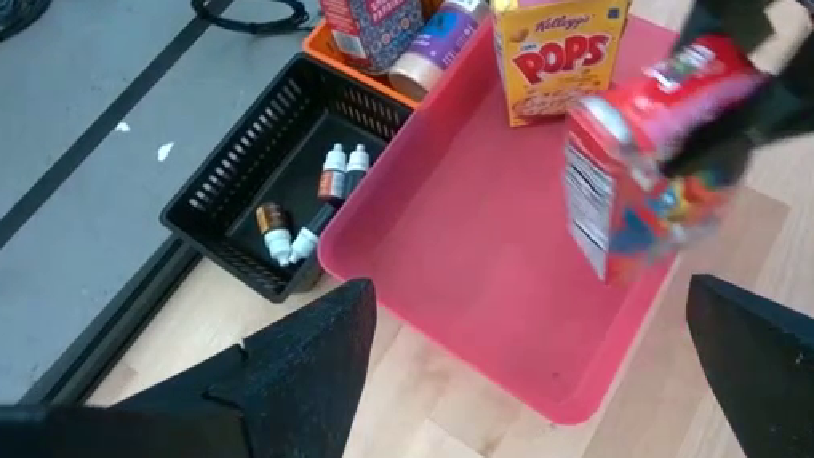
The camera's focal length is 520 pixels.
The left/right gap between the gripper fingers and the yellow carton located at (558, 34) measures 37 mm to the right.
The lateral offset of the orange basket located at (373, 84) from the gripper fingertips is 85 mm to the left.
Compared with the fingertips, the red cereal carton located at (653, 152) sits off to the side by 52 mm to the right.
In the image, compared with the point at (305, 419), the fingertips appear higher.
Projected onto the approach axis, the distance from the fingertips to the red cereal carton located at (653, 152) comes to 84 mm.
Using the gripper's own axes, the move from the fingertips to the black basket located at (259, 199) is 179 mm to the left, 76 mm down and 275 mm forward.
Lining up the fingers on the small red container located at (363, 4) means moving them 91 mm to the left and 63 mm up.
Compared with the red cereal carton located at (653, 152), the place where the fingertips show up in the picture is lower.
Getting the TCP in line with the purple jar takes 39 mm to the left and 37 mm up.
